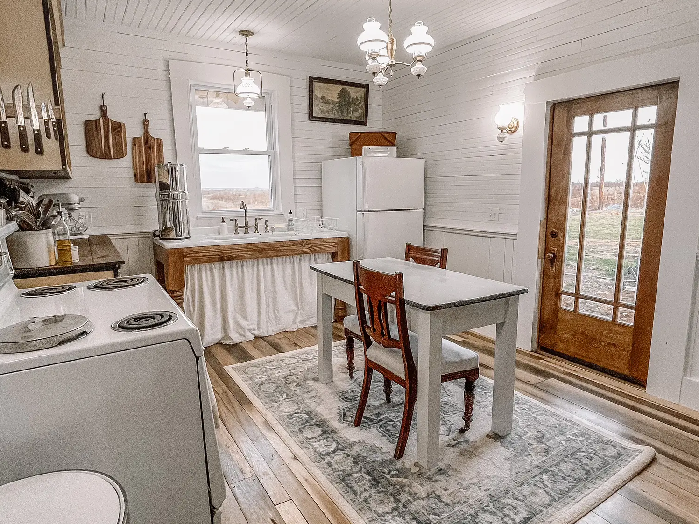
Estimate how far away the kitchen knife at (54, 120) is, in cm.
211.8
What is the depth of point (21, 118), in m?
1.91
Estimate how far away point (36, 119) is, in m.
1.98
